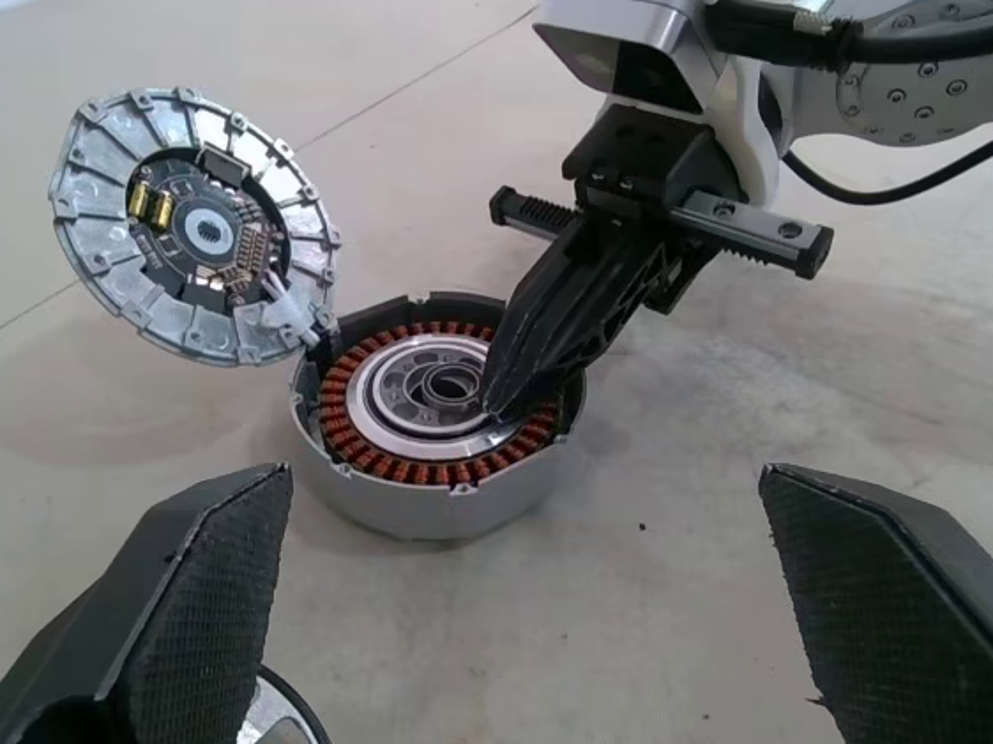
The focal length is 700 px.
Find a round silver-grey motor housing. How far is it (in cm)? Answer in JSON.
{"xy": [426, 366], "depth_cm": 23.0}
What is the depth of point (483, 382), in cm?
21.1
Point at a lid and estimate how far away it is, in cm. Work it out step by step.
Position in the image: (195, 228)
Edge pixels: (61, 157), (331, 297)
Size in pixels = √((331 − 61)² + (297 − 157)²) = 304 px
True size ≈ 8.8 cm
Distance from the camera = focal length × true size / size in pixels = 700 × 8.8 / 304 = 20.3 cm
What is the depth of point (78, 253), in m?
0.181
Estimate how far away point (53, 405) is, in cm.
24.4
